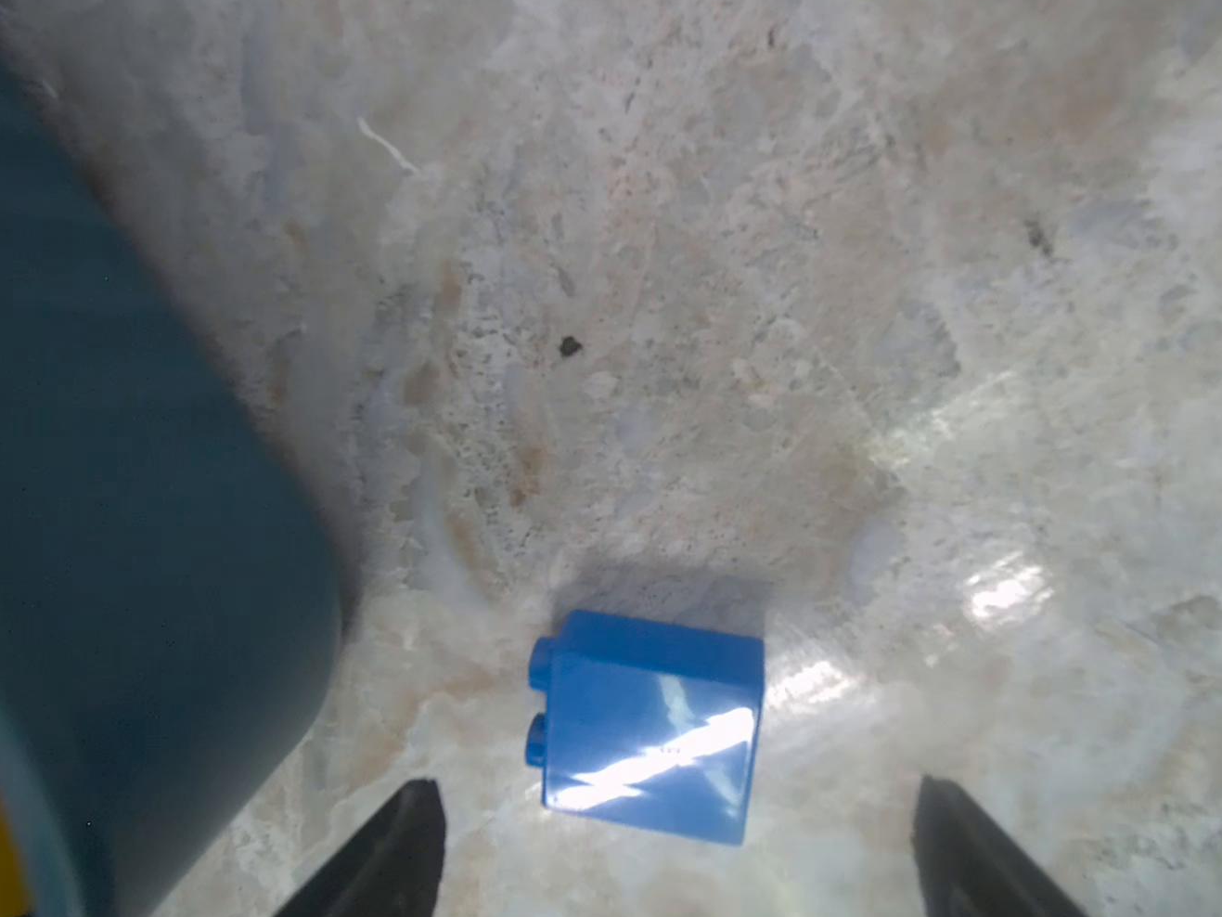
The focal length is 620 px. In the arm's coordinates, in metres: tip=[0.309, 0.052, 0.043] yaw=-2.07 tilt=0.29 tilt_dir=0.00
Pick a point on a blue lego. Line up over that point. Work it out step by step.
Blue lego: at (642, 740)
Spot straight below the gripper: (686, 746)
Offset right in the image ≈ -0.007 m
Offset up in the image ≈ 0.001 m
Image right, in the arm's axes = (cos(yaw), sin(yaw)) = (cos(-2.07), sin(-2.07)) = (-0.479, -0.878)
Image up, in the arm's axes = (-sin(yaw), cos(yaw)) = (0.878, -0.479)
Move = offset right × image right + offset up × image up = -0.007 × (-0.479, -0.878) + 0.001 × (0.878, -0.479) = (0.004, 0.006) m
Goal = tip + move = (0.309, 0.052) + (0.004, 0.006) = (0.313, 0.058) m
Distance to move = √(0.004² + 0.006²) = 0.007 m
Lined up to begin with (within 0.02 m)? 0.007 < 0.02, so yes
